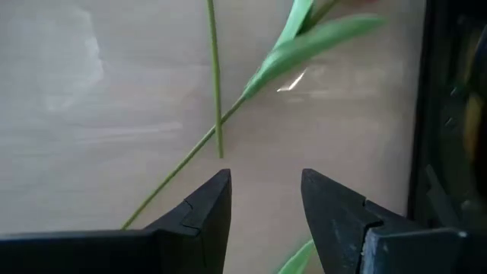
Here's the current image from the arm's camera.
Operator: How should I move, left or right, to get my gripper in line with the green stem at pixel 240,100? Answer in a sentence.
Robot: In the photo, the green stem at pixel 240,100 is found to the left of the gripper.
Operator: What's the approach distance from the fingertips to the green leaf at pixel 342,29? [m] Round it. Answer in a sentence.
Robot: In the gripper's forward direction, the gap from the tips to the green leaf at pixel 342,29 measures 0.09 m.
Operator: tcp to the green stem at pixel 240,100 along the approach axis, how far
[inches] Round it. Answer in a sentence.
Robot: The along-axis distance from the fingertips to the green stem at pixel 240,100 works out to 4 in.
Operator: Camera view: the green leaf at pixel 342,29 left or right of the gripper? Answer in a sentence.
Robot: To grasp the green leaf at pixel 342,29, the jaws have to slide right.
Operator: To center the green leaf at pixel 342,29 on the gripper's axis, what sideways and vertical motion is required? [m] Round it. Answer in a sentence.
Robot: To line the gripper up with the green leaf at pixel 342,29 in its own frame, it should move 0.06 m right and 0.07 m up.
